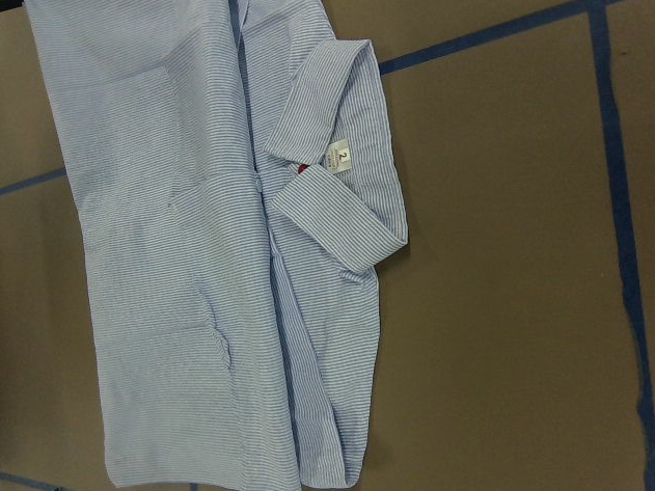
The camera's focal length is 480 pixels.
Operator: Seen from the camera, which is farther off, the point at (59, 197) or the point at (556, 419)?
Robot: the point at (59, 197)
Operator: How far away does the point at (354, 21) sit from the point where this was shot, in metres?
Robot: 0.382 m
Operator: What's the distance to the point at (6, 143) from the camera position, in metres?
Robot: 0.642 m
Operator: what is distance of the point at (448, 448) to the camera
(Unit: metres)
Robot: 0.347 m
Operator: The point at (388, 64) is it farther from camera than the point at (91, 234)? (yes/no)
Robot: no
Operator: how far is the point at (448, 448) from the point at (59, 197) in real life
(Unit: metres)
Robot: 0.519 m
